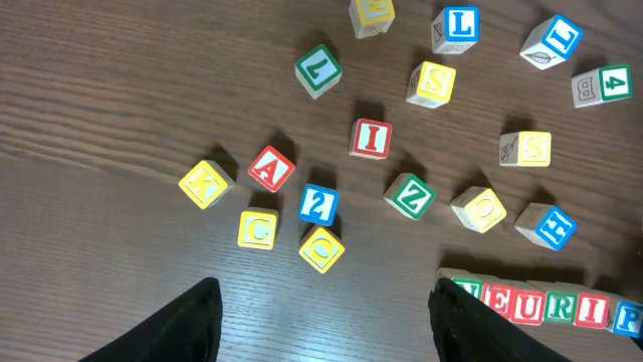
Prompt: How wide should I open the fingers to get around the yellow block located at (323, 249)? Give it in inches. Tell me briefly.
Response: The yellow block located at (323, 249): about 1.3 inches.

